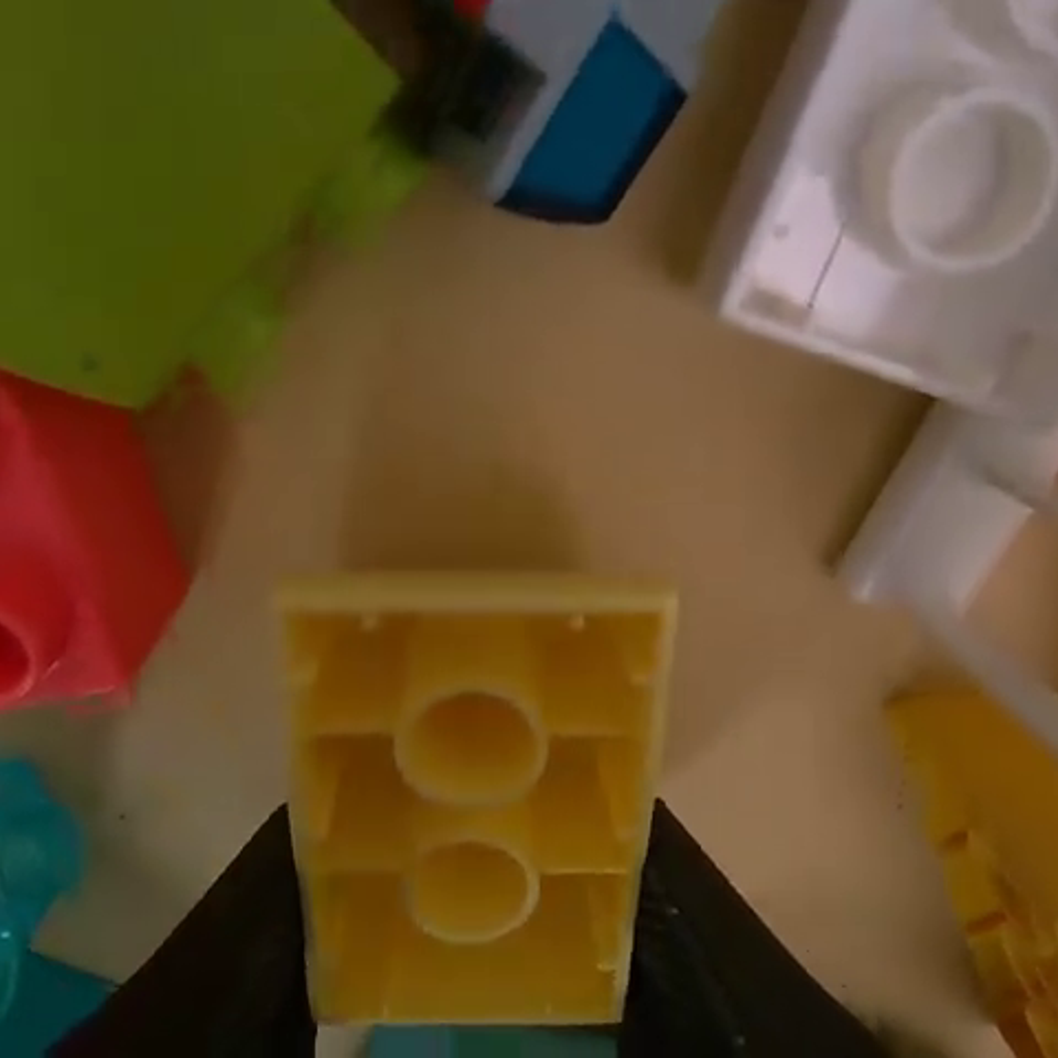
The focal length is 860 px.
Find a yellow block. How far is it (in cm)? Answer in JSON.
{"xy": [481, 715], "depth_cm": 7.8}
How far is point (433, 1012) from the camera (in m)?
0.083
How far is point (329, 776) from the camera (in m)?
0.079
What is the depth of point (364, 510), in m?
0.090
